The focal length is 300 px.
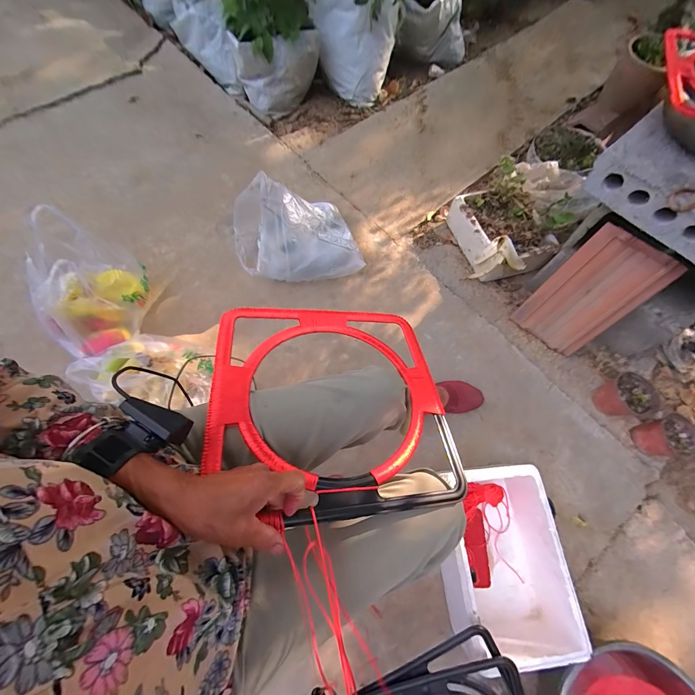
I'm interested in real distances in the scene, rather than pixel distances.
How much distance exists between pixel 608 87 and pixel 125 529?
6.418ft

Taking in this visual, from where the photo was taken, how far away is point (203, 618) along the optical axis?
26.5cm

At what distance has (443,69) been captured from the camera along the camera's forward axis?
1.461m

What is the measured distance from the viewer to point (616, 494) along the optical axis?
31.72 inches

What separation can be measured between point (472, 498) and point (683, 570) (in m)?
0.570

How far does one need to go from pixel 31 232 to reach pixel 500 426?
163.6 centimetres

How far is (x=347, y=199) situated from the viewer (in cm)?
113.7

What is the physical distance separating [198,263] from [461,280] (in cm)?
88.4

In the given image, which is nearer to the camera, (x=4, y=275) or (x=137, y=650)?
(x=137, y=650)

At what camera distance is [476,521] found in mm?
735

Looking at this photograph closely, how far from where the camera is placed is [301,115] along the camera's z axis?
1.317m

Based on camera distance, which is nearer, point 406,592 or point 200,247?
point 406,592

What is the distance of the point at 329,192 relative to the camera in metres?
1.127

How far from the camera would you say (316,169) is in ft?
3.944

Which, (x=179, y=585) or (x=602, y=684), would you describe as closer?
(x=179, y=585)

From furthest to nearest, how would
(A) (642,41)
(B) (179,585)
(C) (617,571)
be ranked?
1. (A) (642,41)
2. (C) (617,571)
3. (B) (179,585)

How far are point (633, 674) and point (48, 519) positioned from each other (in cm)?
106.3

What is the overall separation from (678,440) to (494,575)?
622 millimetres

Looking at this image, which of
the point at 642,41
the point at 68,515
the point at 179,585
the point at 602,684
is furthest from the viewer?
the point at 642,41

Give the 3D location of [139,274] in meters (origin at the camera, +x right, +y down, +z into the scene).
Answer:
(-0.607, -0.212, 0.891)

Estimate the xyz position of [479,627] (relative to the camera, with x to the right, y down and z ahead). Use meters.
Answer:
(0.240, 0.509, 0.555)

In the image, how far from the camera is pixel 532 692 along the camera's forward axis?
0.643m

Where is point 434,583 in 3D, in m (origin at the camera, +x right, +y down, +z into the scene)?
(0.201, 0.547, 0.707)
